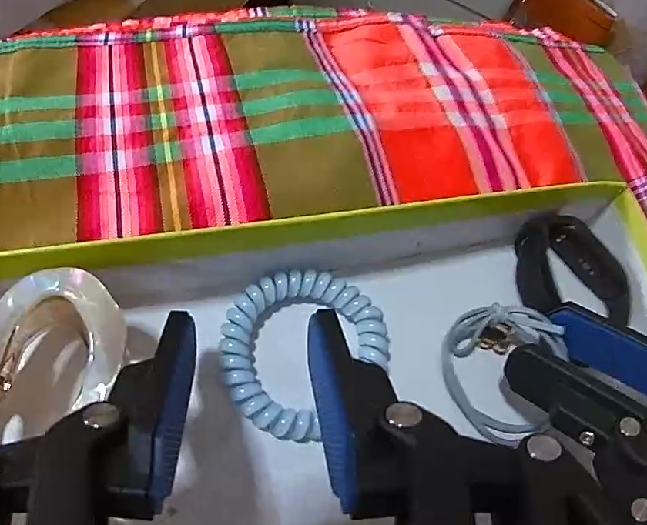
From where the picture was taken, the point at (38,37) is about 170 millimeters away.
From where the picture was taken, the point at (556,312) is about 165 millimeters away.
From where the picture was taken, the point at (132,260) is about 122 millimeters away.
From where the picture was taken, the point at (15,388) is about 117 millimeters away.
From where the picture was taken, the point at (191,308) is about 144 millimeters away.
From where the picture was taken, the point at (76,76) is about 167 millimeters away.
